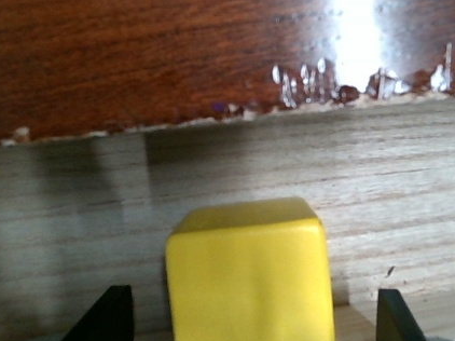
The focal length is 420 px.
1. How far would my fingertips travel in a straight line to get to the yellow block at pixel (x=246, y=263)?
0.039 metres.
